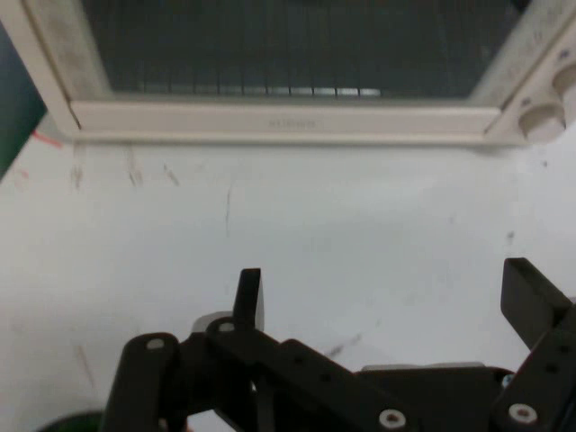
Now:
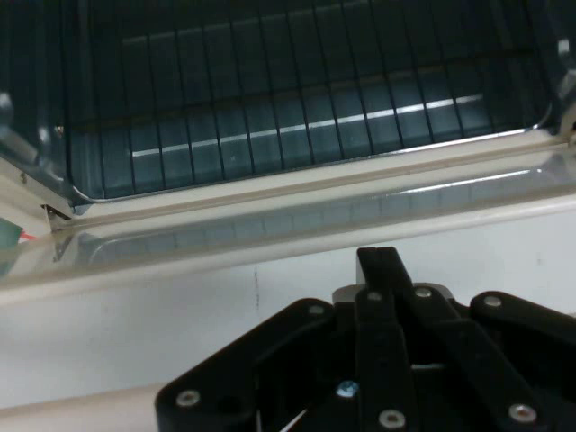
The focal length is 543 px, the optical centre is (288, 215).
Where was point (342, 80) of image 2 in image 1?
[321, 44]
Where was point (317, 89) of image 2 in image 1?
[300, 46]
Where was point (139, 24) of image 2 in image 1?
out of view
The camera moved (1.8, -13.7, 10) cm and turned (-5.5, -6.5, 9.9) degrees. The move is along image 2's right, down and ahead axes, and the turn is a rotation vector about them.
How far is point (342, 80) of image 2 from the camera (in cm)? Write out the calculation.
Match in image 1: (321, 44)
Lens distortion: small
With the camera's turn undone = (321, 44) rotated by (5.5, 6.5, -9.9) degrees = (349, -26)
Parallax in y = -26 - 80 = -106 px
Pixels from centre = -26 - 215 = -241 px
Depth = (focal length * move down - pixels from centre * move ahead) / parallax = (543 * (-13.7) - (-241) * 10) / (-106) = (-7439.1 - (-2410)) / (-106) = -5029.1 / (-106) = 47.4 cm
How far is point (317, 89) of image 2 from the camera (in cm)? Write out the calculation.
Match in image 1: (300, 46)
Lens distortion: small
With the camera's turn undone = (300, 46) rotated by (5.5, 6.5, -9.9) degrees = (328, -19)
Parallax in y = -19 - 89 = -108 px
Pixels from centre = -19 - 215 = -234 px
Depth = (focal length * move down - pixels from centre * move ahead) / parallax = (543 * (-13.7) - (-234) * 10) / (-108) = (-7439.1 - (-2340)) / (-108) = -5099.1 / (-108) = 47.2 cm
